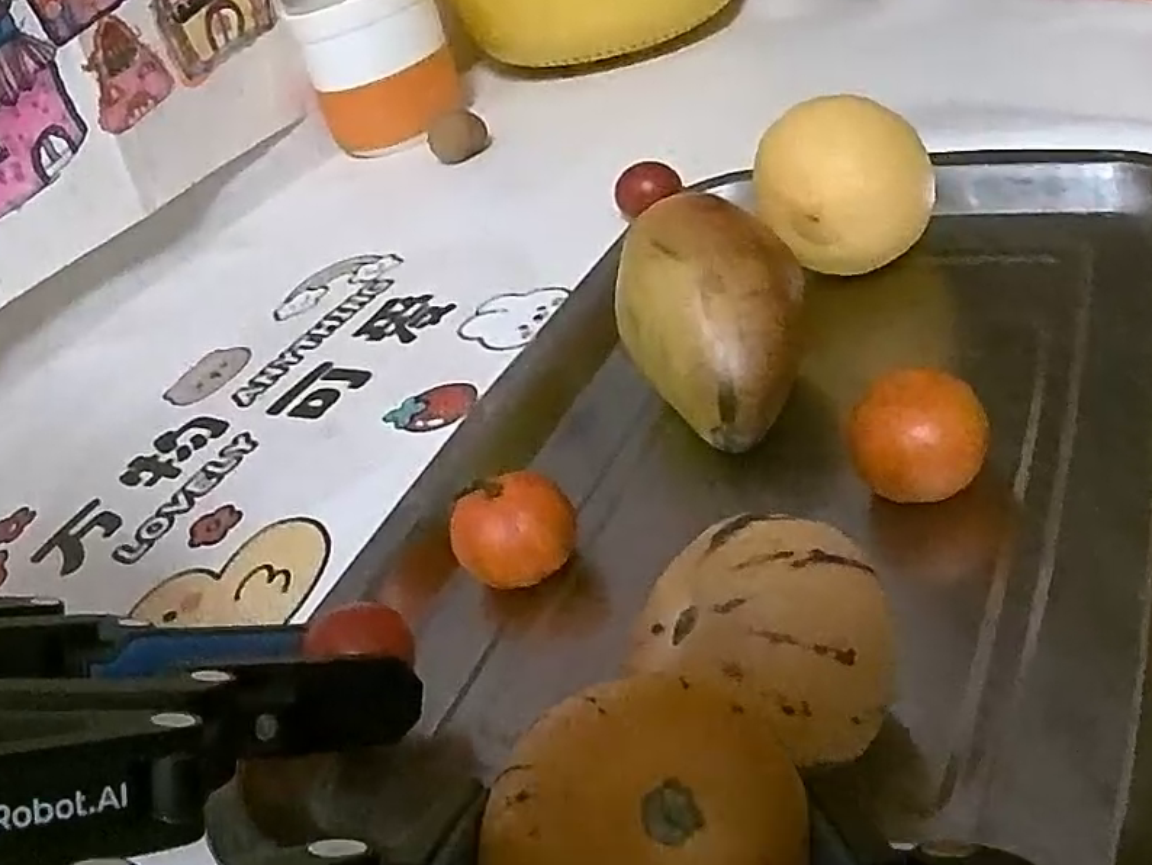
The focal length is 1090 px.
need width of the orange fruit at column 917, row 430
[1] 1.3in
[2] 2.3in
[1]
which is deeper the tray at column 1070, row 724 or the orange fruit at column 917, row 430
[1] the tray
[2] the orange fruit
[2]
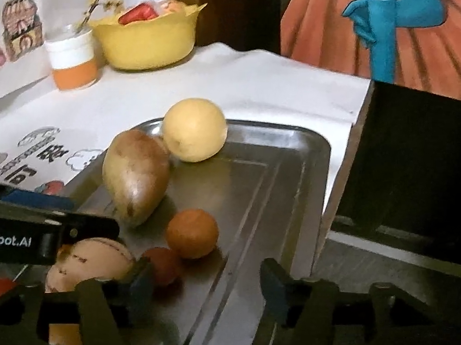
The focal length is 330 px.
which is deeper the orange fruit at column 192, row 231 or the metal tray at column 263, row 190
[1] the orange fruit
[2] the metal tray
[2]
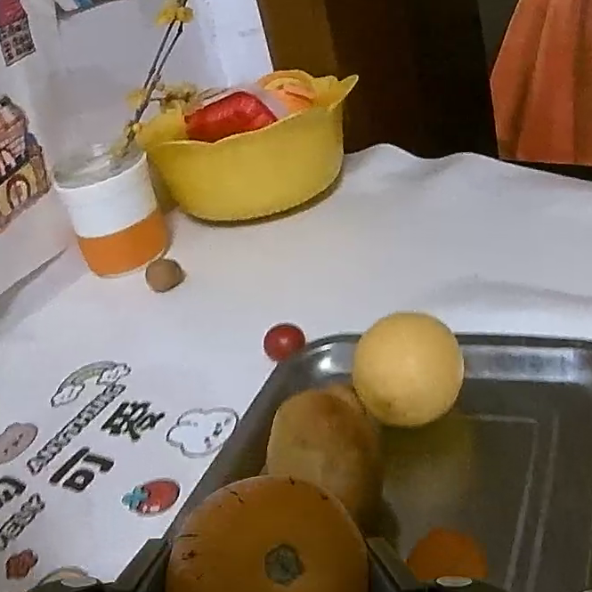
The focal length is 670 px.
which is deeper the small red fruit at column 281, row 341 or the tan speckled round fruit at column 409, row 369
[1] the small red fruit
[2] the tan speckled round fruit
[1]
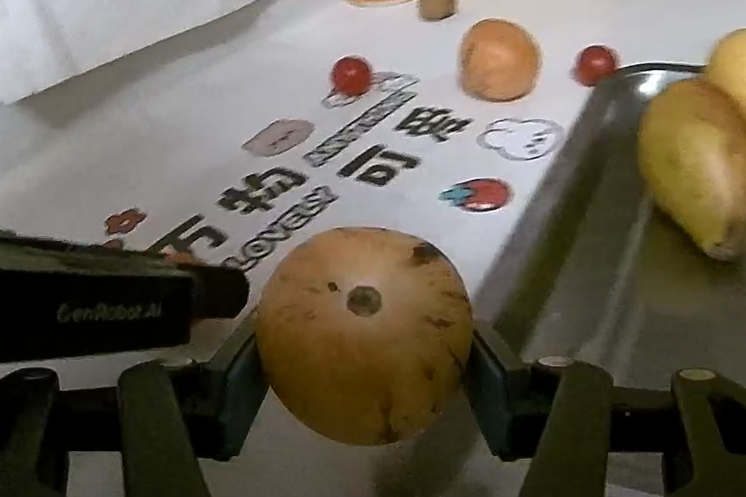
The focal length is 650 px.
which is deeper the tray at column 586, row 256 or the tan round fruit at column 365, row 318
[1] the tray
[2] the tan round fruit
[1]
